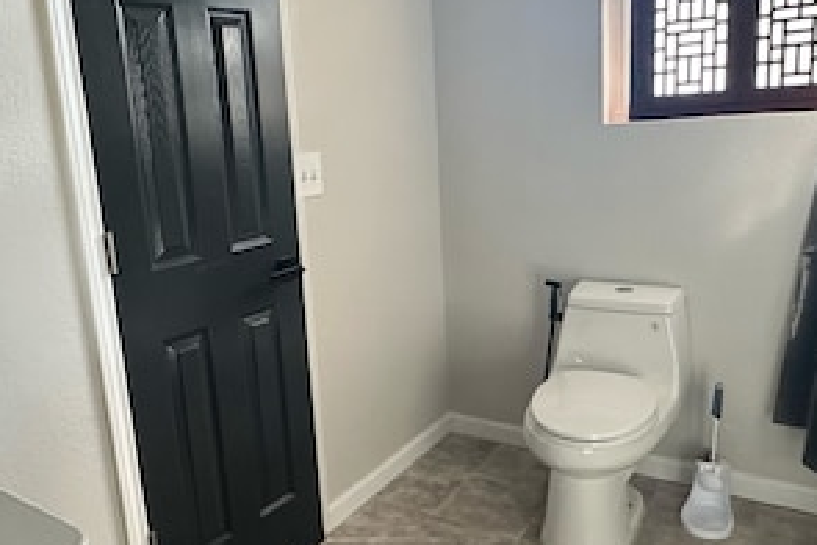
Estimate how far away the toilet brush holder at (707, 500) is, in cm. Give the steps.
Edge pixels: (707, 460), (707, 541)
Actual size ≈ 24.5 cm
Size in the image = 541 - 460 = 81 px
Focal length ≈ 710 px
Distance from the camera = focal length × actual size / size in the image = 710 × 24.5 / 81 = 214.8 cm
